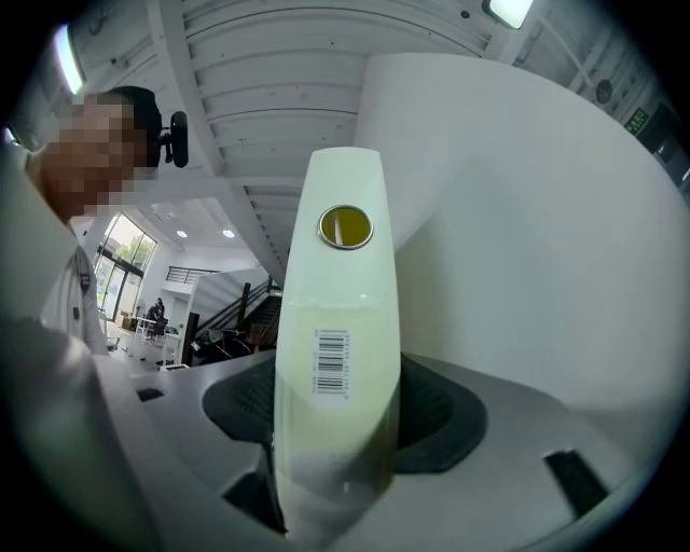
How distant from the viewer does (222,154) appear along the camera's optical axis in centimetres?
115.2

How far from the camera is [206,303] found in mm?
2949

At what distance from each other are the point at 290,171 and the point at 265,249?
1617mm

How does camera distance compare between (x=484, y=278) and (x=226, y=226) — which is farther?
(x=226, y=226)

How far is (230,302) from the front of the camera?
3.993m

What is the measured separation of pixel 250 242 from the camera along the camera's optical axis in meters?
2.242

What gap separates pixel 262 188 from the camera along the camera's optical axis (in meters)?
1.623

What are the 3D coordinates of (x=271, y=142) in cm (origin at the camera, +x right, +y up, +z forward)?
(-65.4, 114.7, 114.1)

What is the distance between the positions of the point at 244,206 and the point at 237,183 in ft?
1.348

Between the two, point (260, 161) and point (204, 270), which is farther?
point (204, 270)

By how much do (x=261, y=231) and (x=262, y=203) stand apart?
578mm

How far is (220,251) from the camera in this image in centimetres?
649.9

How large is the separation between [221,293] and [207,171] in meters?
3.463

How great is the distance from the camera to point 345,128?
106.3 cm

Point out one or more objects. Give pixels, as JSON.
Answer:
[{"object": "barcode label", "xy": [332, 364]}, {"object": "metal eyelet", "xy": [345, 228]}]

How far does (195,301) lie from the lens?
8.481 feet

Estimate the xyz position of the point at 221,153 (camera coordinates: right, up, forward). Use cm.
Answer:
(-119.8, 115.3, 113.8)

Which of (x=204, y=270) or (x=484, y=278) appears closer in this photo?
(x=484, y=278)
